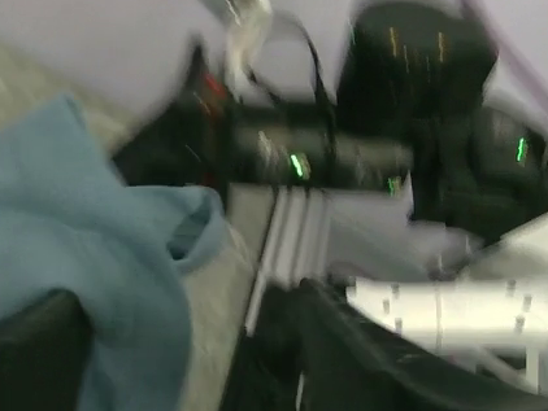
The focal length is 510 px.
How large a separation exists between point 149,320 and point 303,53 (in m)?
0.55

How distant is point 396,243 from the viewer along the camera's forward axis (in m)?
0.85

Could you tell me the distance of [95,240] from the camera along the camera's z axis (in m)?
0.14

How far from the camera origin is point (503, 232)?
311 mm

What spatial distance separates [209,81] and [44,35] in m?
0.52

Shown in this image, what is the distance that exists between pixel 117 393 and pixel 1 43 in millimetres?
671

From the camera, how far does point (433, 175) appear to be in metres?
0.30

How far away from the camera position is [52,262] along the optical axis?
127mm

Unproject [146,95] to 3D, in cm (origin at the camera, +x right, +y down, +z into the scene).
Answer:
(-18.2, -15.6, 71.2)

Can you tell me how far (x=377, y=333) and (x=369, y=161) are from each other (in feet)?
0.67

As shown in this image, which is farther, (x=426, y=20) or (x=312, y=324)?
(x=426, y=20)

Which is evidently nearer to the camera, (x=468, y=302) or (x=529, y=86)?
(x=468, y=302)

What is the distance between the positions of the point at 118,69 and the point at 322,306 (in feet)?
2.09

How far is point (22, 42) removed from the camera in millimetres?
683

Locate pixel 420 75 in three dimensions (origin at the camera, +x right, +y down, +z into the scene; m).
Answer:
(0.067, -0.060, 0.248)

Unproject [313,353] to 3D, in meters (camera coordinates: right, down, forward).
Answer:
(0.011, 0.042, 0.145)

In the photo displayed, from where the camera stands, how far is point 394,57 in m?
0.24

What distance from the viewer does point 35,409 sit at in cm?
10.4

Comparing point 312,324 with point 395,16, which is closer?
point 312,324

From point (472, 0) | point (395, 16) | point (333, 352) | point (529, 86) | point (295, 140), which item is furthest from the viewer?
point (529, 86)

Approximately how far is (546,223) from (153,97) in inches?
21.14

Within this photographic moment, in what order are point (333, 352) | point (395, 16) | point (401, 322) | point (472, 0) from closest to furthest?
point (333, 352)
point (395, 16)
point (401, 322)
point (472, 0)

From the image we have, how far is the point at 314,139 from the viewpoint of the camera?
29.6cm
